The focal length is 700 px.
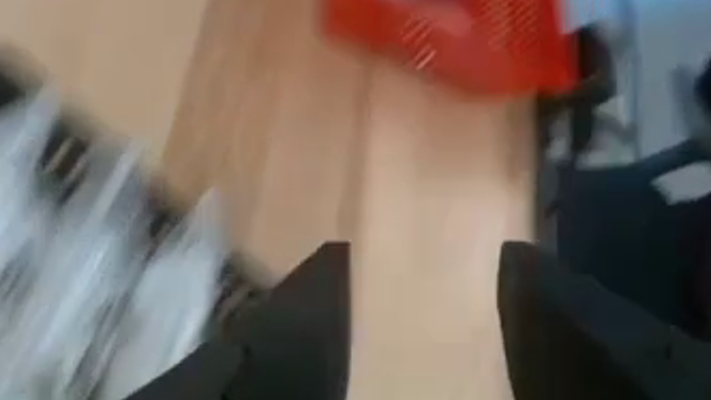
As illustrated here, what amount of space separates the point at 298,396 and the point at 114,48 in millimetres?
253

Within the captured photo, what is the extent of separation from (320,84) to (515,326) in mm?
267

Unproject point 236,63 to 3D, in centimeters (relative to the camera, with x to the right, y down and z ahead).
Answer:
(-5.5, -6.4, 32.1)

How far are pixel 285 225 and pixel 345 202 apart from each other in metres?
0.038

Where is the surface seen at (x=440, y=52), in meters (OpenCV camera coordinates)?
(0.046, -0.081, 0.375)

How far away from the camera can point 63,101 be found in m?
0.267

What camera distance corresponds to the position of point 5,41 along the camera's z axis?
0.258m

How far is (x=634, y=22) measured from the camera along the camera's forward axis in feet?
8.038

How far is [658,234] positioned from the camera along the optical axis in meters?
0.790

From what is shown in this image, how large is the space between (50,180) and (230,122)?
0.082 meters

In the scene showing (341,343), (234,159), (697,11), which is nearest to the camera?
(341,343)

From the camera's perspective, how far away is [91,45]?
0.279 meters

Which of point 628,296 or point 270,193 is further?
point 628,296

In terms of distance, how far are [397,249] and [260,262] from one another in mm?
80

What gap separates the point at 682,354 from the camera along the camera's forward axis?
69 mm

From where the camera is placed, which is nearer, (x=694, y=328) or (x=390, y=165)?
(x=390, y=165)

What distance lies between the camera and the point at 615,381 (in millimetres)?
68

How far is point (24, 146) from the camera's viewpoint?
25.4cm

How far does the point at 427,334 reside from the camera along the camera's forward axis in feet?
1.156

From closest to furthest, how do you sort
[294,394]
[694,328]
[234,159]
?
[294,394]
[234,159]
[694,328]

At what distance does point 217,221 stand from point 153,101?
57 mm

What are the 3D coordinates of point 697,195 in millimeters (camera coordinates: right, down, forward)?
(414, -6, 829)
